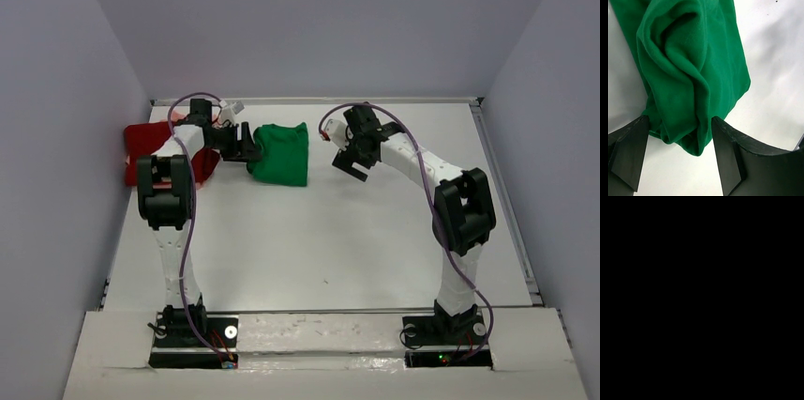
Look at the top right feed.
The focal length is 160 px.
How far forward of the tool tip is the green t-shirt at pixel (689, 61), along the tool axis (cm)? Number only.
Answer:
1.9
